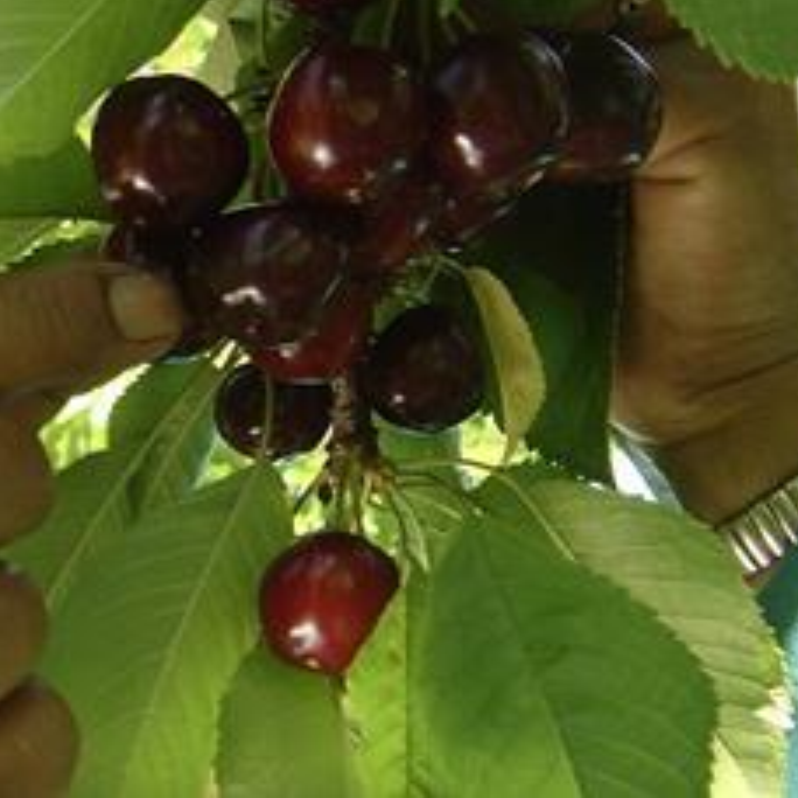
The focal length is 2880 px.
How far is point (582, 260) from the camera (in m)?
0.527
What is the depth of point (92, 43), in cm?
42.5
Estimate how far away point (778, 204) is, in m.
0.615
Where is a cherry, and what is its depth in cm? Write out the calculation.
Position in the image: (498, 113)
Edge pixels: (477, 190), (519, 36)
Span in pixels = √((519 - 477)² + (190 - 36)²) = 160 px
Real span ≈ 2.4 cm
Depth = focal length · real span / span in pixels = 2880 · 2.4 / 160 = 43.2 cm
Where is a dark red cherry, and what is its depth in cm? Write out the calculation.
Position in the image: (344, 124)
Edge pixels: (306, 197), (383, 50)
Span in pixels = √((383 - 306)² + (197 - 50)²) = 166 px
Real span ≈ 2.5 cm
Depth = focal length · real span / span in pixels = 2880 · 2.5 / 166 = 43.4 cm
